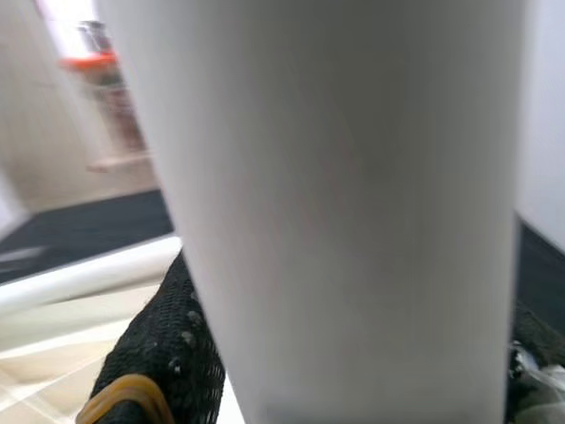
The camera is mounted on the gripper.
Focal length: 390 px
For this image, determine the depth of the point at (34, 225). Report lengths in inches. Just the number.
30.6
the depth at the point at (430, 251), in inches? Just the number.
2.2
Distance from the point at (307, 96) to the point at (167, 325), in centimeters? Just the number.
4.3
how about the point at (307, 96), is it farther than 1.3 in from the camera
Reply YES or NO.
YES.
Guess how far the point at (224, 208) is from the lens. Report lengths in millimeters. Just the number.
56
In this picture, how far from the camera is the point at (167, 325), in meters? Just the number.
0.064
